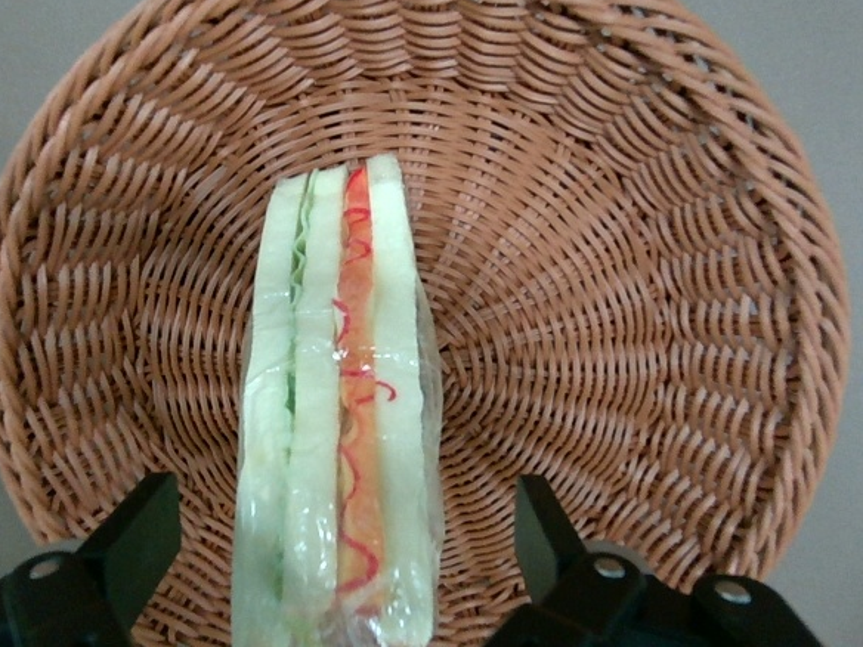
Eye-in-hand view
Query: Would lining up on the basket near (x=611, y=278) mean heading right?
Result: yes
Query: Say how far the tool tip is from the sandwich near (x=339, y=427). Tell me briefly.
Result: Something like 24 mm.
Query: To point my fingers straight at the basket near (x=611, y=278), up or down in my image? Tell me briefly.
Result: Up, in the camera frame.
